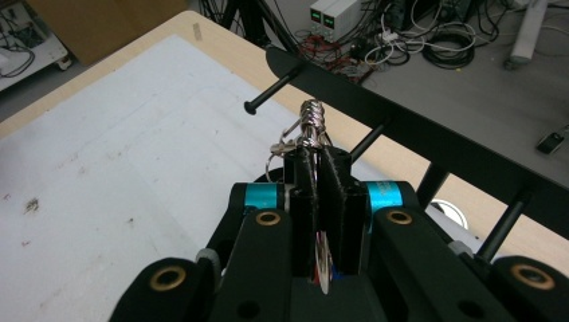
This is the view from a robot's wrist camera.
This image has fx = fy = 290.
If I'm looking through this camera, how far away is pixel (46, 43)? 174.6 centimeters
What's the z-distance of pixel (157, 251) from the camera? 32.8 centimeters
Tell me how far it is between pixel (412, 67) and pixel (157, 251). 141.2 centimeters
